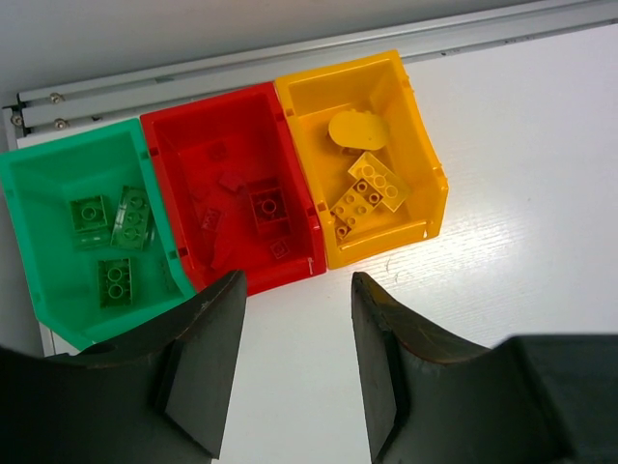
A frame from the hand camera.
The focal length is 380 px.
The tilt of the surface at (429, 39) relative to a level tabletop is 15°.
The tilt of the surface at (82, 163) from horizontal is 90°.
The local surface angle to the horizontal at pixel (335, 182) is 1°.
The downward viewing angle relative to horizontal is 83°.
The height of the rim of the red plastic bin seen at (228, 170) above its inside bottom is 72mm.
